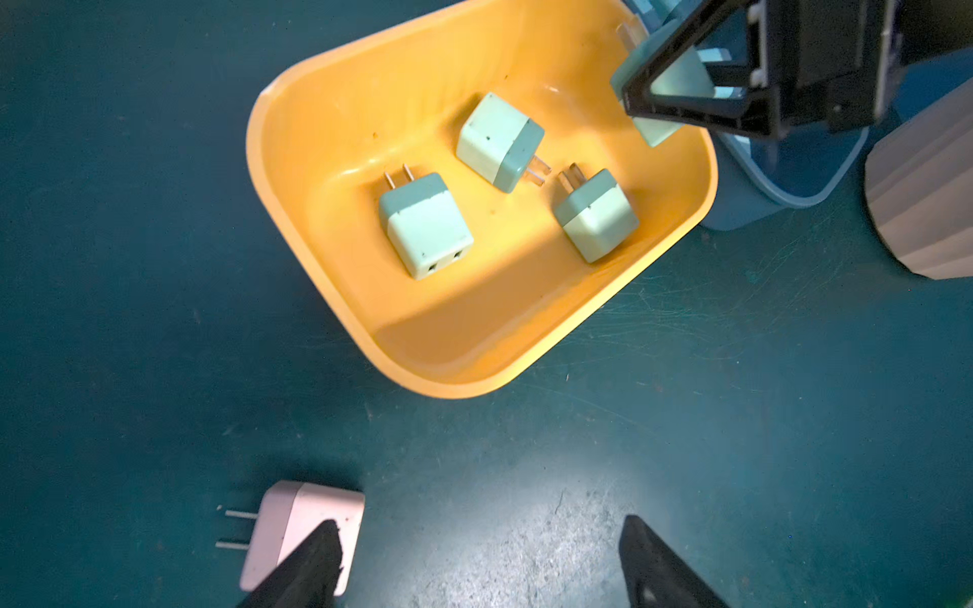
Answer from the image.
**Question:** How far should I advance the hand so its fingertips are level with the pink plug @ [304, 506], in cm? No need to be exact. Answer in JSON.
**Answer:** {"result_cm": 4}

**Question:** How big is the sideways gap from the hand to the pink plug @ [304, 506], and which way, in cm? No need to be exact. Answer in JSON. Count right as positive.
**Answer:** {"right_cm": -8}

